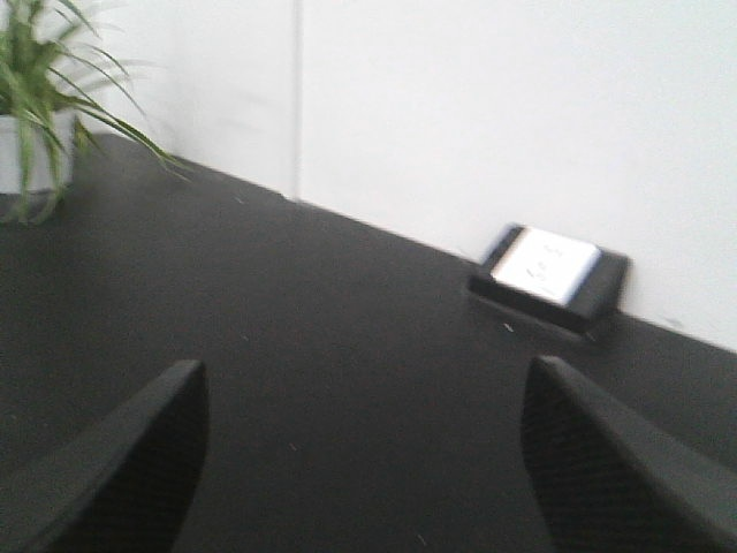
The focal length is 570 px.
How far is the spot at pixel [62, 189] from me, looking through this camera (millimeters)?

970

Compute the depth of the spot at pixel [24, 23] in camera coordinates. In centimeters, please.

86.7

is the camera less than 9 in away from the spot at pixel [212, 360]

no

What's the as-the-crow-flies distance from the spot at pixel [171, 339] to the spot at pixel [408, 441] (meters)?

0.260

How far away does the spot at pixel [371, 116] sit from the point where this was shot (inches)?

33.3

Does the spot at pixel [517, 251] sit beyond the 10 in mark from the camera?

yes

